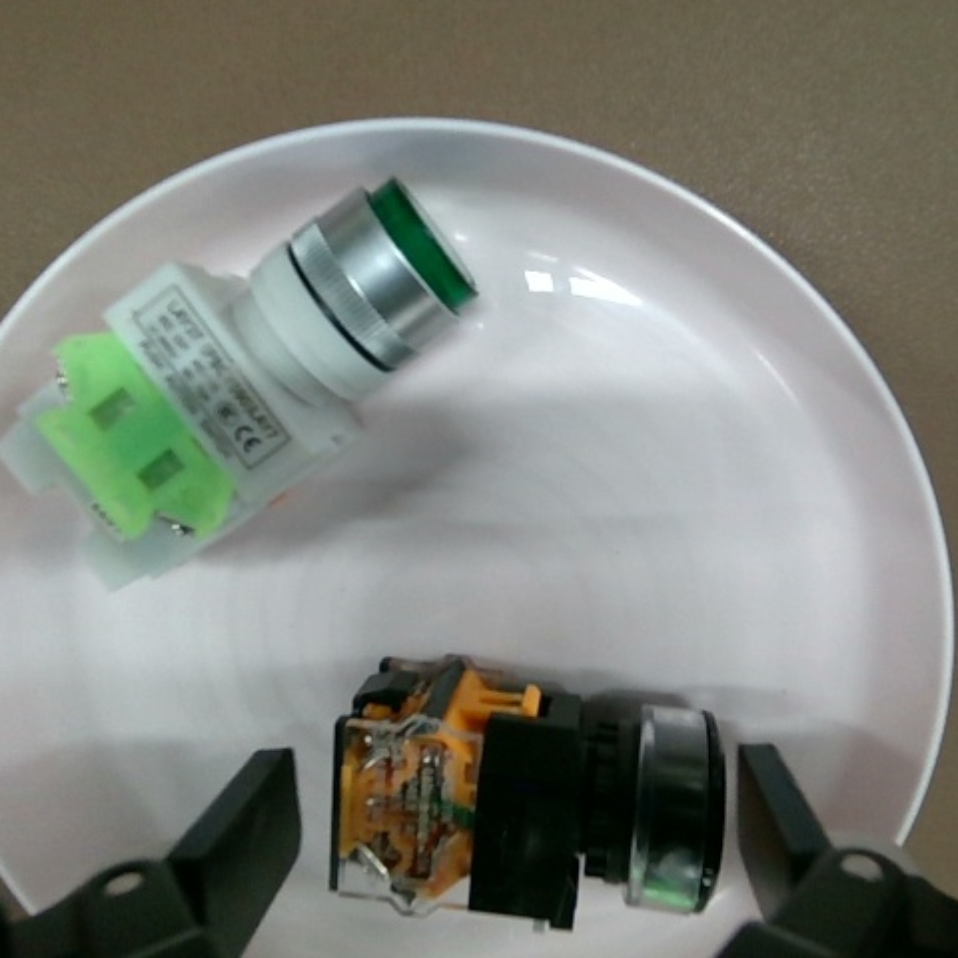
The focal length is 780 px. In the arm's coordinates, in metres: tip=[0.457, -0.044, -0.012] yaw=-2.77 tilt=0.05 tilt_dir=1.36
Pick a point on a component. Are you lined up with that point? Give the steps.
Component: at (493, 779)
Going straight down, the gripper lands at: (516, 763)
Error right in the picture: about -0.001 m
Error up in the picture: about 0.016 m, after correcting for the viewing angle (in raw pixels, the point is below the landing spot)
Picture right, in the arm's axes = (cos(yaw), sin(yaw)) = (cos(-2.77), sin(-2.77)) = (-0.932, -0.363)
Picture up, in the arm's axes = (-sin(yaw), cos(yaw)) = (0.363, -0.932)
Move = error right * picture right + error up * picture up = -0.001 * (-0.932, -0.363) + 0.016 * (0.363, -0.932) = (0.007, -0.015) m
Target = tip + move = (0.457, -0.044) + (0.007, -0.015) = (0.464, -0.059) m
Distance to move = sqrt(0.007^2 + (-0.015)^2) = 0.017 m
Lined up (within 0.02 m)? 0.017 < 0.02, so yes
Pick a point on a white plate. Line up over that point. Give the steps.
White plate: at (649, 479)
Going straight down, the gripper lands at: (516, 763)
Error right in the picture: about 0.027 m
Error up in the picture: about 0.062 m
Picture right, in the arm's axes = (cos(yaw), sin(yaw)) = (cos(-2.77), sin(-2.77)) = (-0.932, -0.363)
Picture up, in the arm's axes = (-sin(yaw), cos(yaw)) = (0.363, -0.932)
Move = error right * picture right + error up * picture up = 0.027 * (-0.932, -0.363) + 0.062 * (0.363, -0.932) = (-0.003, -0.068) m
Target = tip + move = (0.457, -0.044) + (-0.003, -0.068) = (0.454, -0.112) m
Distance to move = sqrt((-0.003)^2 + (-0.068)^2) = 0.068 m
Lined up to begin with (within 0.02 m)? 0.068 >= 0.02, so no
